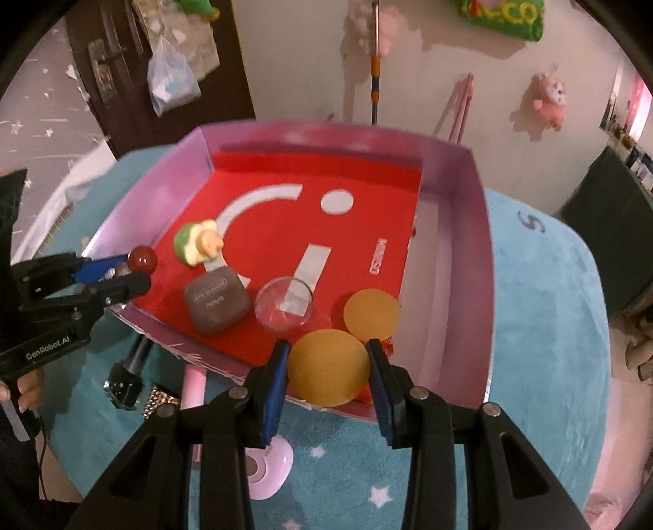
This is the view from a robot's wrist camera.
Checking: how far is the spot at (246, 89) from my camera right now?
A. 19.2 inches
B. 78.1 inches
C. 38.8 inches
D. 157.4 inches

C

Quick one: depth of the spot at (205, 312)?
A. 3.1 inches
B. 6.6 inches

B

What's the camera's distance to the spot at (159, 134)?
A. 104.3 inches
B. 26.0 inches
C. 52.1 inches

B

